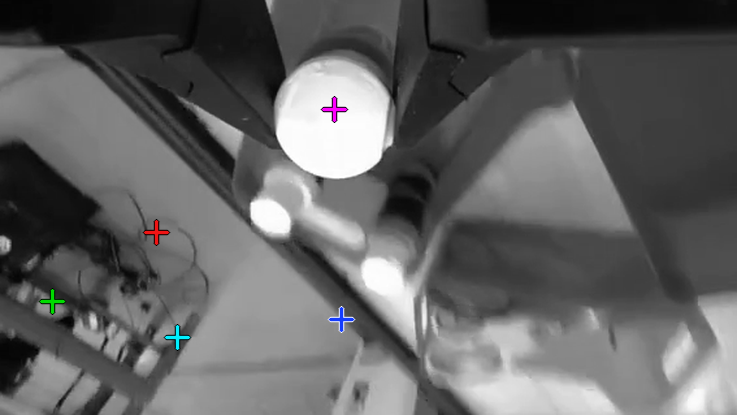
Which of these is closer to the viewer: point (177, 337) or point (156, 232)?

point (156, 232)

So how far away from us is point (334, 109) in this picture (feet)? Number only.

0.3

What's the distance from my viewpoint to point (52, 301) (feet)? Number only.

7.4

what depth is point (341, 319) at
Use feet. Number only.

7.3

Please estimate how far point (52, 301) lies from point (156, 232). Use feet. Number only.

2.4

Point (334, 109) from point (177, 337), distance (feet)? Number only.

9.4

